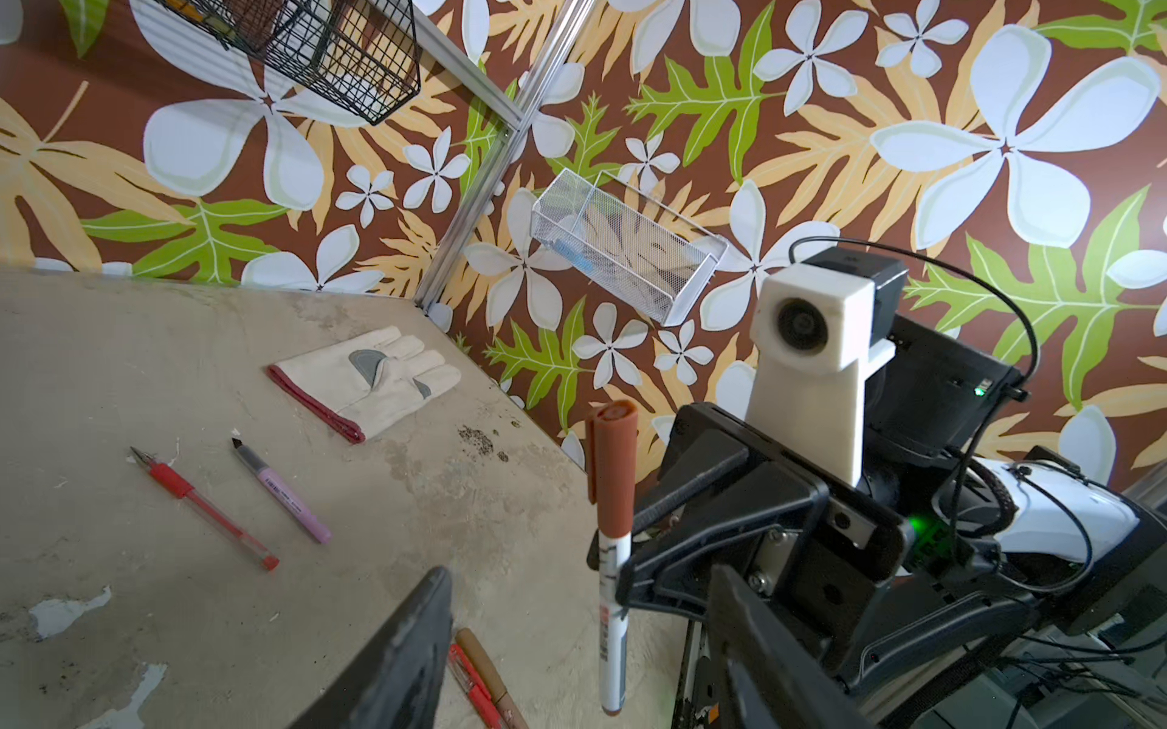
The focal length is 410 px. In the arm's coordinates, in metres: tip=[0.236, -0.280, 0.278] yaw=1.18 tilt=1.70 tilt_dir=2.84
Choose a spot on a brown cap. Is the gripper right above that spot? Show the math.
Brown cap: pixel (613, 421)
Going straight down, the gripper lands: below the image
Offset right in the image: about -0.008 m
Offset up in the image: about 0.025 m
Image right, in the arm's axes = (cos(yaw), sin(yaw)) = (cos(1.18), sin(1.18)) = (0.381, 0.925)
Image up, in the arm's axes = (-sin(yaw), cos(yaw)) = (-0.925, 0.381)
Move = offset right * image right + offset up * image up = -0.008 * (0.381, 0.925) + 0.025 * (-0.925, 0.381) = (-0.026, 0.002) m
Target = tip + move = (0.236, -0.280) + (-0.026, 0.002) = (0.210, -0.278) m
Length of the move = sqrt((-0.026)^2 + 0.002^2) = 0.026 m
Lined up (within 0.02 m)? 0.026 >= 0.02, so no
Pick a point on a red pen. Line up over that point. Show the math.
Red pen: pixel (164, 474)
Going straight down, the gripper lands: below the image
Offset right in the image: about -0.207 m
Offset up in the image: about 0.195 m
Image right, in the arm's axes = (cos(yaw), sin(yaw)) = (cos(1.18), sin(1.18)) = (0.381, 0.925)
Image up, in the arm's axes = (-sin(yaw), cos(yaw)) = (-0.925, 0.381)
Move = offset right * image right + offset up * image up = -0.207 * (0.381, 0.925) + 0.195 * (-0.925, 0.381) = (-0.259, -0.117) m
Target = tip + move = (0.236, -0.280) + (-0.259, -0.117) = (-0.023, -0.397) m
Length of the move = sqrt((-0.259)^2 + (-0.117)^2) = 0.284 m
Lined up to begin with (within 0.02 m)? 0.284 >= 0.02, so no
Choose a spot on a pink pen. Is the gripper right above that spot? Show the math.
Pink pen: pixel (249, 457)
Going straight down, the gripper lands: below the image
Offset right in the image: about -0.180 m
Offset up in the image: about 0.243 m
Image right, in the arm's axes = (cos(yaw), sin(yaw)) = (cos(1.18), sin(1.18)) = (0.381, 0.925)
Image up, in the arm's axes = (-sin(yaw), cos(yaw)) = (-0.925, 0.381)
Move = offset right * image right + offset up * image up = -0.180 * (0.381, 0.925) + 0.243 * (-0.925, 0.381) = (-0.293, -0.074) m
Target = tip + move = (0.236, -0.280) + (-0.293, -0.074) = (-0.057, -0.354) m
Length of the move = sqrt((-0.293)^2 + (-0.074)^2) = 0.302 m
Lined up (within 0.02 m)? 0.302 >= 0.02, so no
